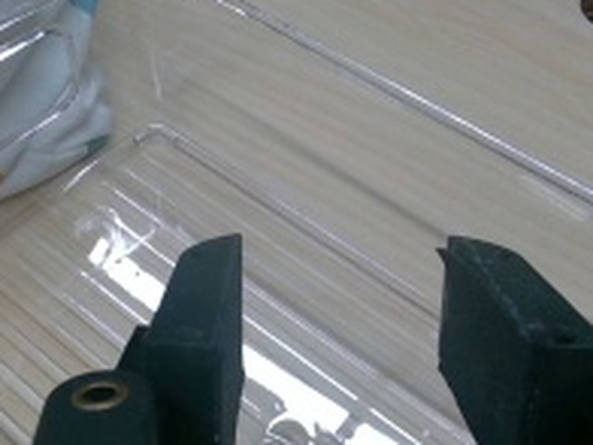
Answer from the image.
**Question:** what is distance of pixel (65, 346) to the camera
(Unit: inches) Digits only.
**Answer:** 8.3

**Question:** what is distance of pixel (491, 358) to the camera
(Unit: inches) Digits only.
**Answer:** 3.3

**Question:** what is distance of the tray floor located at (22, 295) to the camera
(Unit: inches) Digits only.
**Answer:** 8.7

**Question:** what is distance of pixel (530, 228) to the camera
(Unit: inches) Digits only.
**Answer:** 10.3

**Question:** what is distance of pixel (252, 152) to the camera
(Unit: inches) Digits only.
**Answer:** 10.7

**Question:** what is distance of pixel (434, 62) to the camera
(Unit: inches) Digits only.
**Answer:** 12.7

